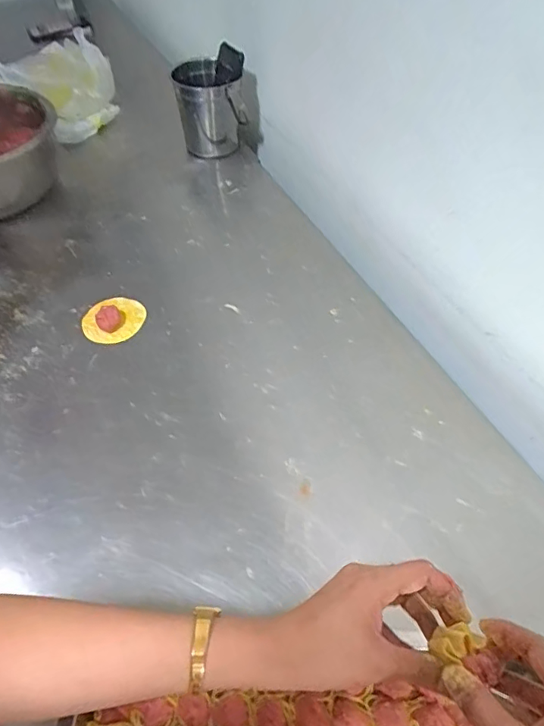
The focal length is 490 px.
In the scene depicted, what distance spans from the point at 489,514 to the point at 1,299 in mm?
702

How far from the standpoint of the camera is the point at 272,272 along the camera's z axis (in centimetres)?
73.2

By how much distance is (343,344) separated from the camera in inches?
25.52

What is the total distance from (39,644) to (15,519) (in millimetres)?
269

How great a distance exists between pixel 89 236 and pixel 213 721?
2.296 feet

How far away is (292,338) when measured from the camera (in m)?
0.656

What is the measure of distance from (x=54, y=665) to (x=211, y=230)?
26.50 inches

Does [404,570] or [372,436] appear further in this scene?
[372,436]

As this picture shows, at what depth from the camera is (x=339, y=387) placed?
0.606 m

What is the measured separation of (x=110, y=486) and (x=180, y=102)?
68.1 centimetres

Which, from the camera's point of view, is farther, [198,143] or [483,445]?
[198,143]

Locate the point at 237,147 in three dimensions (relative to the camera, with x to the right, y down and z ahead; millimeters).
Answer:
(-66, -416, 944)

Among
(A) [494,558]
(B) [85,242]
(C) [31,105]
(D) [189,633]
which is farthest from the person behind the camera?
(C) [31,105]

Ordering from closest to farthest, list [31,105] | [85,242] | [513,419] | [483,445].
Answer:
[483,445] < [513,419] < [85,242] < [31,105]

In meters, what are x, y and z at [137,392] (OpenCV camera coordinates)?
(-0.168, 0.036, 0.610)

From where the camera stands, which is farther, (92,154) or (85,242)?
(92,154)

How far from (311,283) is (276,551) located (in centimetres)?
38.8

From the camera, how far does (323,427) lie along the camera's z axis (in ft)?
1.882

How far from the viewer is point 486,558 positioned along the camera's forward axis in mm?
478

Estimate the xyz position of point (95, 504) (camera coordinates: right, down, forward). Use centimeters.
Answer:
(-18.7, 15.0, 52.0)

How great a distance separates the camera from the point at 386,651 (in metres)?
0.305

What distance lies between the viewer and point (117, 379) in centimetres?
62.4

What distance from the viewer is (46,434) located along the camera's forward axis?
1.884 ft
